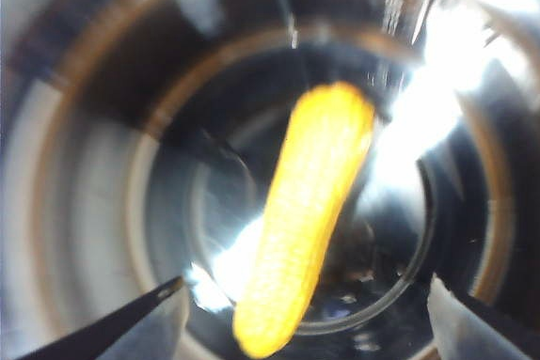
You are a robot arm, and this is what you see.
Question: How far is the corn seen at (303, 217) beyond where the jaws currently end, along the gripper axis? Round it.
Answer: About 2 in

